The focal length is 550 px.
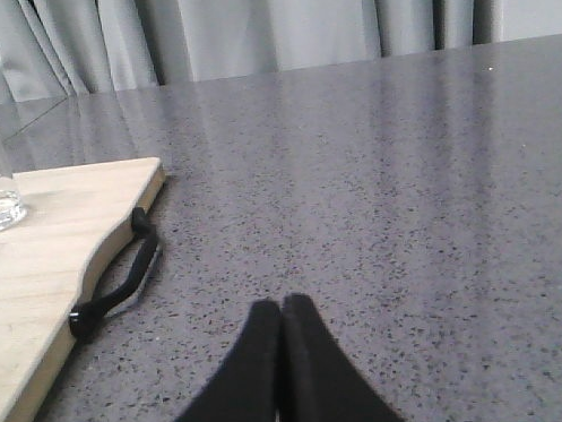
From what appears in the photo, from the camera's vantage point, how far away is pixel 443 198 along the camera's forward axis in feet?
1.11

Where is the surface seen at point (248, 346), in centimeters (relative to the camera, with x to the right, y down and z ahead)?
(-0.5, 2.2, 9.3)

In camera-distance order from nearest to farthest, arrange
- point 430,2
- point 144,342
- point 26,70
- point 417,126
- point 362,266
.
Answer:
point 144,342 < point 362,266 < point 417,126 < point 430,2 < point 26,70

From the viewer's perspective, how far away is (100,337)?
0.26 meters

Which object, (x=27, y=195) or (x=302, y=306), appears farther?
(x=27, y=195)

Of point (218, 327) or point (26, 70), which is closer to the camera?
point (218, 327)

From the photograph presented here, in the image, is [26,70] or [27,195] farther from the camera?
[26,70]

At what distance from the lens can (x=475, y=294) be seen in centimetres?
25.3

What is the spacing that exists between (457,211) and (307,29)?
0.44 m

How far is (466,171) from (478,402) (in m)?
0.20

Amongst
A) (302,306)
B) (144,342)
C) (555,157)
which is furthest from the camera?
(555,157)

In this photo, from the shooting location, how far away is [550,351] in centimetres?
21.7

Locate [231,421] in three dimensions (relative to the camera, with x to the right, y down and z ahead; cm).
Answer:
(-0.6, 2.7, 7.3)

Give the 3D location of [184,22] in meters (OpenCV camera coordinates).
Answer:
(-0.120, -0.236, 0.686)

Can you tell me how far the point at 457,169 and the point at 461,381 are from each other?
195mm

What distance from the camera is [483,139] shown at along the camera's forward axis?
0.41 m

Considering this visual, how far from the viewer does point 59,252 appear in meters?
0.31

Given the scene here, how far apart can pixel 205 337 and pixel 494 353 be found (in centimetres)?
12.2

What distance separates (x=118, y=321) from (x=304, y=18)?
523 millimetres

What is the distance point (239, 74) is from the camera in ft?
2.37

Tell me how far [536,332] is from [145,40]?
2.030 ft

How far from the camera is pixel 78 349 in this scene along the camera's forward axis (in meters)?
0.26

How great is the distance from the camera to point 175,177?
0.43m
